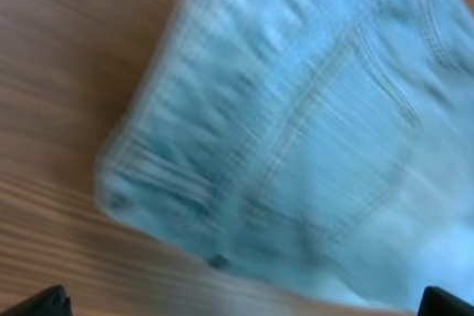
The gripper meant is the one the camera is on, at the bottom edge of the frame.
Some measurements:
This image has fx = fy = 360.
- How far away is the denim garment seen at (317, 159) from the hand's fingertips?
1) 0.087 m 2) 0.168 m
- 2
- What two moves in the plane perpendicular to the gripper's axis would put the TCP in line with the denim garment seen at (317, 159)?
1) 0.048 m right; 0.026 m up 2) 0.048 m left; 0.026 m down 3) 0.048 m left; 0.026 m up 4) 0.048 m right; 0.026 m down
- 4
